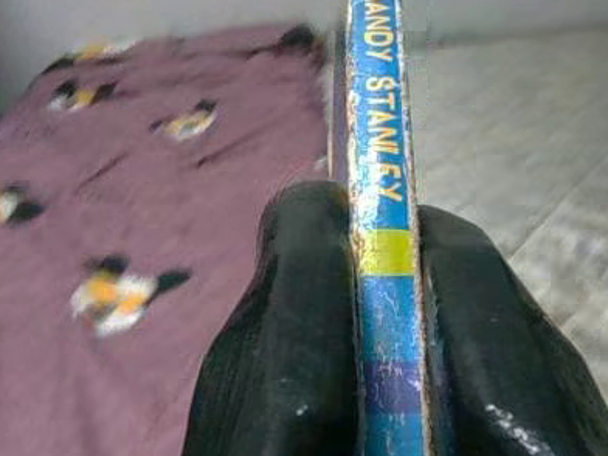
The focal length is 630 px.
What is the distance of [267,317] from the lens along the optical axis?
0.068m

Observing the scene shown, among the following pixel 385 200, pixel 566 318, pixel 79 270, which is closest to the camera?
pixel 385 200

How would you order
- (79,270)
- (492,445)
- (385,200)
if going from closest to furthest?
(492,445)
(385,200)
(79,270)

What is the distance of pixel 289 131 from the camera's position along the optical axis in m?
0.971

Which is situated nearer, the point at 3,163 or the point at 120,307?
the point at 120,307

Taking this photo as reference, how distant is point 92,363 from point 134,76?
748 millimetres

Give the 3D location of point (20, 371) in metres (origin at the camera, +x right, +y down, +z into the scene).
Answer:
(-0.263, 0.133, 0.609)

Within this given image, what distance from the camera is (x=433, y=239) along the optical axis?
0.083 metres

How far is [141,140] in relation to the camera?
1010mm

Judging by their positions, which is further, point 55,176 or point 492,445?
point 55,176

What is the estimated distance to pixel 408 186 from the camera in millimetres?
83

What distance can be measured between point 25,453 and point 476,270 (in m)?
0.544

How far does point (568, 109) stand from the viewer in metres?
0.998

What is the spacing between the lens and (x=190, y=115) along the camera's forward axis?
1066mm

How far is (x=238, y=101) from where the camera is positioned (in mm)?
1090

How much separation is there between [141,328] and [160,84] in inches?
26.24

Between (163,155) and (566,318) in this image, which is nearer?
(566,318)

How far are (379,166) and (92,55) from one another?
133.2 centimetres

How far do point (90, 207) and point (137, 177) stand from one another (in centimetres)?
8.1

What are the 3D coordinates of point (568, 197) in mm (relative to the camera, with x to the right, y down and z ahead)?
(334, -38, 776)

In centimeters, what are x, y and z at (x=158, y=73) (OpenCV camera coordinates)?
(-28.1, -30.0, 121.1)

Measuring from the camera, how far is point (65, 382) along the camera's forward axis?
1.921ft
